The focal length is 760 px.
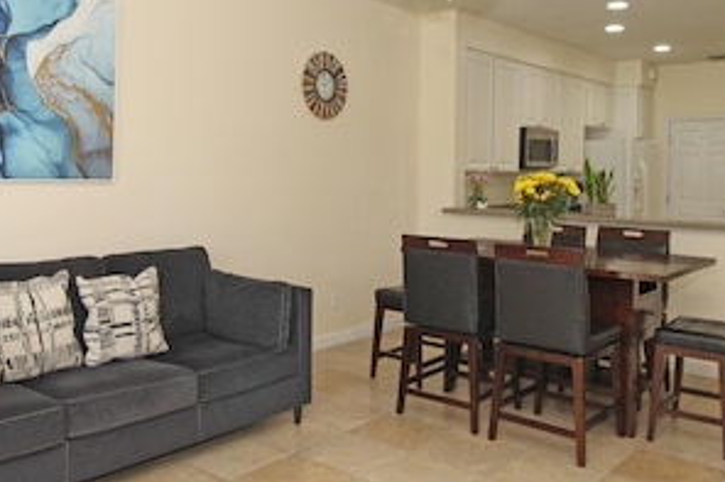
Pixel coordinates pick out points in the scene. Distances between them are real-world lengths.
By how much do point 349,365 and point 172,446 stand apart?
199 centimetres

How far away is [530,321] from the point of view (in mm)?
3727

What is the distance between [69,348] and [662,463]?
109 inches

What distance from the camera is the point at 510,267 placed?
3742 millimetres

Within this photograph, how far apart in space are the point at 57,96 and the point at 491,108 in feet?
13.1

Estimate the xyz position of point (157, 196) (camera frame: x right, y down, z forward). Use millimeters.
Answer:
(-1191, -261, 4323)

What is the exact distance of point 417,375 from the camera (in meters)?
4.45

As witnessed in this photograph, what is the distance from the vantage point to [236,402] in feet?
11.9

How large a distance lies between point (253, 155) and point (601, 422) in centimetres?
261

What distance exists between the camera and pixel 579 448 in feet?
11.7

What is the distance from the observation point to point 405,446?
3.81 m

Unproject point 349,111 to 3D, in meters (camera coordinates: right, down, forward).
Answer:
(-0.11, -0.98, 5.62)

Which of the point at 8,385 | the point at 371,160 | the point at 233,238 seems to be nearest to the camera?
the point at 8,385

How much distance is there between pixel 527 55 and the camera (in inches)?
278

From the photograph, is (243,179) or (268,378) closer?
(268,378)

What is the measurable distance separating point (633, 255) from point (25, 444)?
331 cm

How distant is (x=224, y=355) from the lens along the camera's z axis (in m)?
3.67

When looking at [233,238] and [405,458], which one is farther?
[233,238]

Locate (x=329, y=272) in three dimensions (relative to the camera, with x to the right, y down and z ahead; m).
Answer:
(-0.25, 0.22, 5.60)

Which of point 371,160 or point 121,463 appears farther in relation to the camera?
point 371,160

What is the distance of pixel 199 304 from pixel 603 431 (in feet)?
7.34

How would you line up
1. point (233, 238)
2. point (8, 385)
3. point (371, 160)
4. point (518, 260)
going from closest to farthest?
point (8, 385), point (518, 260), point (233, 238), point (371, 160)

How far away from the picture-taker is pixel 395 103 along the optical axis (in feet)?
19.9
